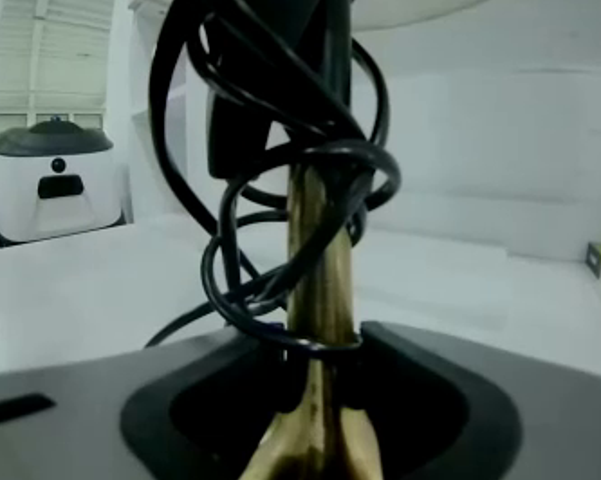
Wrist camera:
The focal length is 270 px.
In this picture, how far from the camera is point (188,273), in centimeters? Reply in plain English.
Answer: In camera coordinates, point (188,273) has a depth of 33.1 cm.
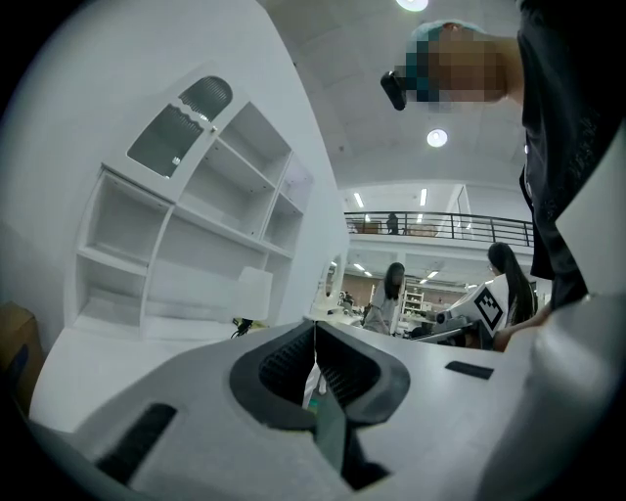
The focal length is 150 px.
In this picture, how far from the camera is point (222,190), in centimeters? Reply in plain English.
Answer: In camera coordinates, point (222,190) has a depth of 72.7 cm.
